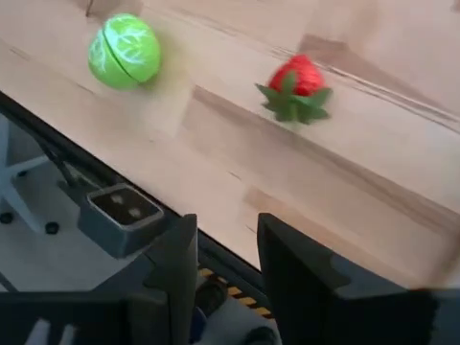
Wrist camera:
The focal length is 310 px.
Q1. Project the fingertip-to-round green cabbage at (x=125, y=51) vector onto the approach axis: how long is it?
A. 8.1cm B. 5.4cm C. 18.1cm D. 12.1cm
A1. D

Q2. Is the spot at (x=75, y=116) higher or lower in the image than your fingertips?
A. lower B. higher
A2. B

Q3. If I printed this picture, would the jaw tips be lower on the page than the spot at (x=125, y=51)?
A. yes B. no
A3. A

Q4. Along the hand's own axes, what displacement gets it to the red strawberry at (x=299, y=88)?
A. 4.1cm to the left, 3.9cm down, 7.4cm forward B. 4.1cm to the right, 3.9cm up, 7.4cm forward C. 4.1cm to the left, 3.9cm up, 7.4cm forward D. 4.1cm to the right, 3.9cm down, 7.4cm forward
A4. B

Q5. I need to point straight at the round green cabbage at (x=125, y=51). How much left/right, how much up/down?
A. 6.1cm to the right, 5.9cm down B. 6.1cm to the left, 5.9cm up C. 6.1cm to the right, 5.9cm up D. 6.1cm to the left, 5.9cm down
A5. B

